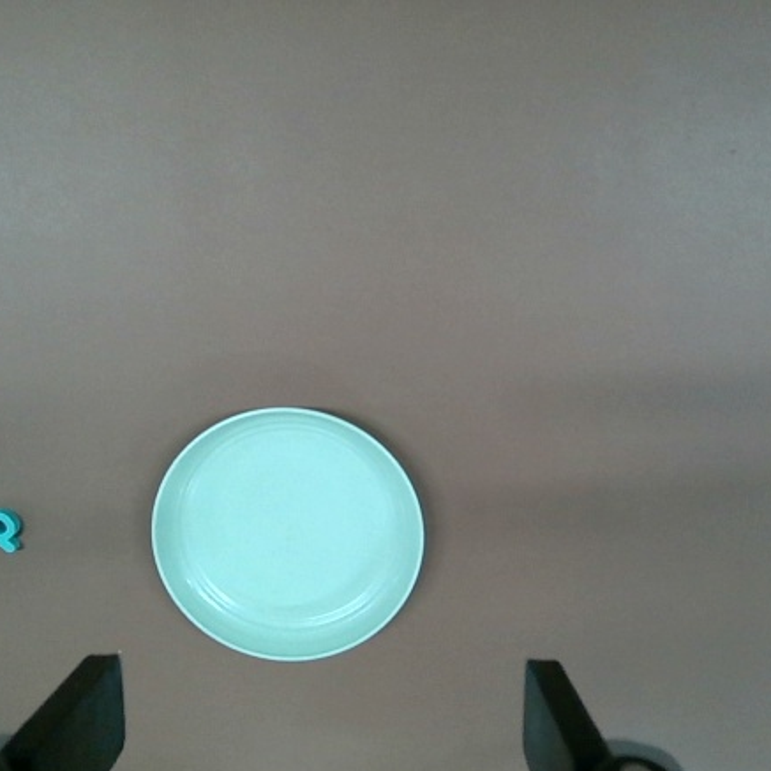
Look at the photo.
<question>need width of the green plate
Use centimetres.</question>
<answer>Around 19.9 cm.</answer>
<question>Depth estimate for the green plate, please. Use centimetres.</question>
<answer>Around 52.0 cm.</answer>
